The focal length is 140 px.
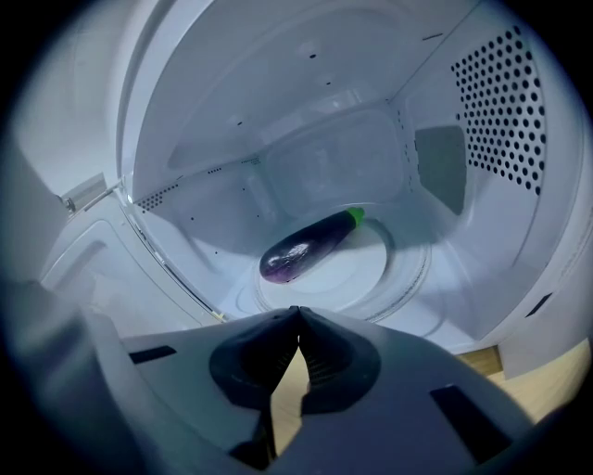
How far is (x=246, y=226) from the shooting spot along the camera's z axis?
0.879 feet

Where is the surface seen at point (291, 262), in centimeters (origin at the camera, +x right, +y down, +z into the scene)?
(-0.7, 2.9, 15.8)

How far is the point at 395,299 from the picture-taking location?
106mm

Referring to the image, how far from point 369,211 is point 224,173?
265 mm

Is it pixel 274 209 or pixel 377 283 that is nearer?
pixel 377 283

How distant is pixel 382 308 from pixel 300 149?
0.912ft

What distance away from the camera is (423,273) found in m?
0.109

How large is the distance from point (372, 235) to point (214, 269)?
0.786 feet

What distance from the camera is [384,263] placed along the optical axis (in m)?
0.143

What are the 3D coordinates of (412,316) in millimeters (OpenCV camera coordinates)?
(93, 65, 86)

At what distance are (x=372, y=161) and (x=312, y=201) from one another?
14.5 centimetres

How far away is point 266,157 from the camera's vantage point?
277mm

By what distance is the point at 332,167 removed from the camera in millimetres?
245

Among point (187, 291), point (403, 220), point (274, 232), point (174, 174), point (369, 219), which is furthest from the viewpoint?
point (274, 232)

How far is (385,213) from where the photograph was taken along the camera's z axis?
213 mm

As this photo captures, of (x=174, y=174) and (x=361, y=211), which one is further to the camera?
(x=361, y=211)

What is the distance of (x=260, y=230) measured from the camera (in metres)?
0.297

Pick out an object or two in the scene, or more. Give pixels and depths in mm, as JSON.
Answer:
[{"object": "glossy purple eggplant", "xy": [305, 246], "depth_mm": 160}]
